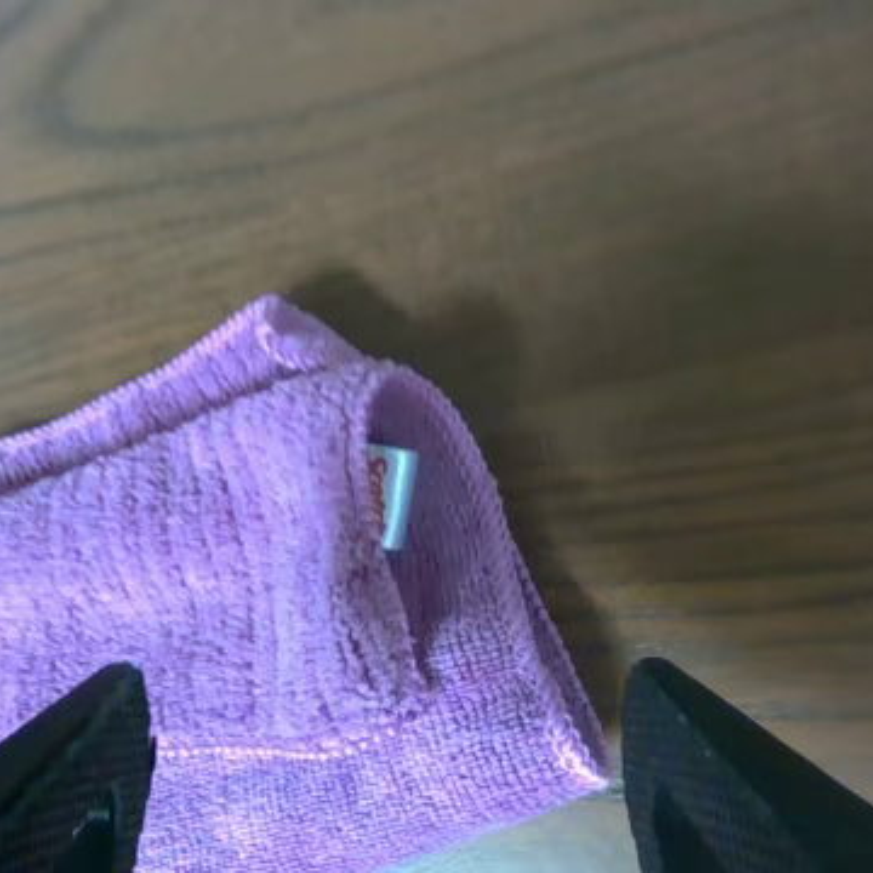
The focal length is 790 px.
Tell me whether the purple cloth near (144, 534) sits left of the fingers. yes
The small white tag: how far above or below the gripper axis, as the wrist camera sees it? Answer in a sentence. Looking through the wrist camera, the vertical separation between the gripper's forward line and the small white tag is 0.6 cm up.
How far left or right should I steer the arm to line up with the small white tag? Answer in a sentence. To be in line with the small white tag, the fingertips should slide 0.3 cm to the right.
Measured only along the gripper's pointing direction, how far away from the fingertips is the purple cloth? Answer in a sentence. In the pointing direction, the distance still to close between the jaws and the purple cloth is 6.8 cm.
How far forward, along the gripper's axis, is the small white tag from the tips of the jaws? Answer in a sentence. For the fingertips to be even with the small white tag, the arm must advance 5.8 cm.
